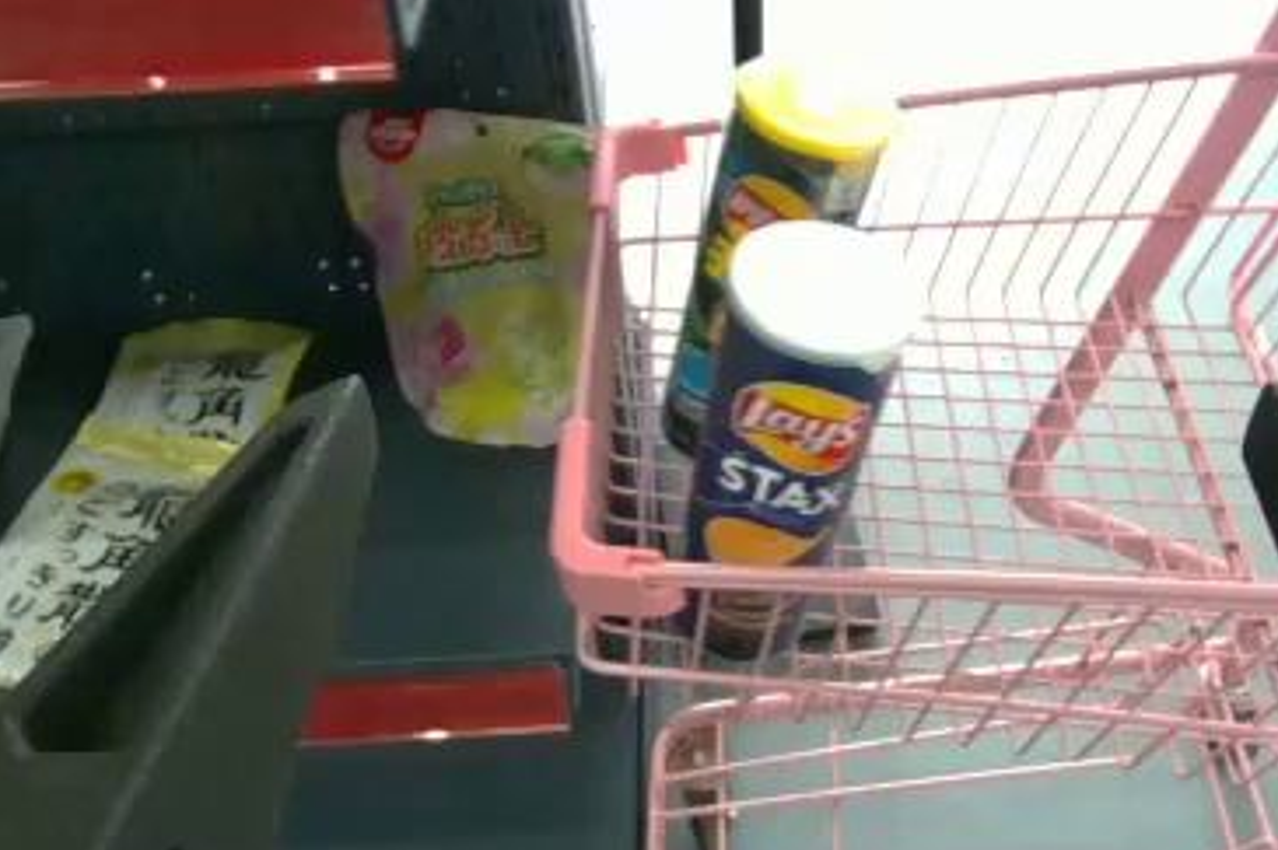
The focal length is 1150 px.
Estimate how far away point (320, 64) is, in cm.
33.9
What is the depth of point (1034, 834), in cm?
111.7
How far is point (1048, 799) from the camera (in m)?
1.141
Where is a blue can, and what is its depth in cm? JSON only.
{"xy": [803, 351], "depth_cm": 37.8}
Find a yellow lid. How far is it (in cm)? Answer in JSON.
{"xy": [817, 113], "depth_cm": 46.7}
